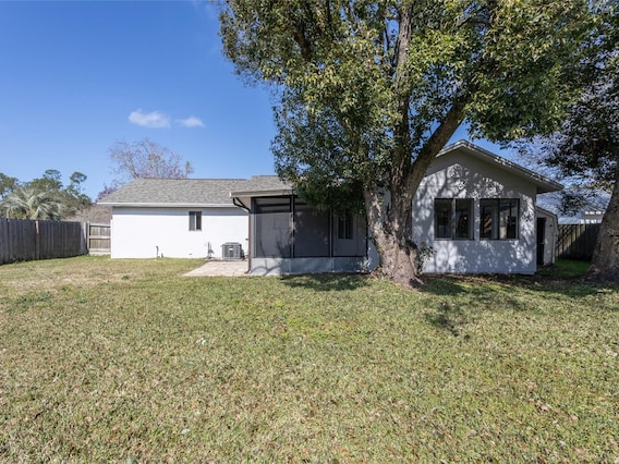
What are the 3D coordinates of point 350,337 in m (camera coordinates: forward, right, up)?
(4.30, 0.53, -1.38)

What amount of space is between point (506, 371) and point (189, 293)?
5694 millimetres

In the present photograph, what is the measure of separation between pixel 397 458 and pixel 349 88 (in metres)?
5.17

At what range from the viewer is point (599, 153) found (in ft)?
32.3

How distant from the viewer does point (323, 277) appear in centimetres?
929

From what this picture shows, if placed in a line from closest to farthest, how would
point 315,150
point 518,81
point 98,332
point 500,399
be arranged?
point 500,399, point 98,332, point 518,81, point 315,150

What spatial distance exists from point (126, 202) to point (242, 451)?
15.2 meters

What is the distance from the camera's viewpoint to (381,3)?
5964 mm

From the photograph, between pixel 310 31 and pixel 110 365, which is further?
pixel 310 31

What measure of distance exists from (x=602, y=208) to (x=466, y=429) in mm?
24136

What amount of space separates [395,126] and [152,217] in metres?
12.5

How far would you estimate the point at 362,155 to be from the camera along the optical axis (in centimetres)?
724

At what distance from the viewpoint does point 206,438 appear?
2.30 meters

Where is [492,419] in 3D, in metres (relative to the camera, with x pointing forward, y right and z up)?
(2.58, 1.41, -1.45)

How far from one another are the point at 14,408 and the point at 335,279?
696cm

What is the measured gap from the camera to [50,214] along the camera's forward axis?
18305 mm

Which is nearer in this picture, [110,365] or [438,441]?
[438,441]

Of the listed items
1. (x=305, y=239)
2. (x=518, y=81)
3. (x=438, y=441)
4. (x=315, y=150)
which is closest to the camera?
(x=438, y=441)

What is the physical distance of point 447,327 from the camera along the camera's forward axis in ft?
15.7

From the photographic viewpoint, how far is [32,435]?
2247 mm

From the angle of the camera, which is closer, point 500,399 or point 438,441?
point 438,441

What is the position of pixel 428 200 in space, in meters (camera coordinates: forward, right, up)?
(10.77, 3.86, 1.01)

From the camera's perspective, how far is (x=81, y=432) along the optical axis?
7.55ft
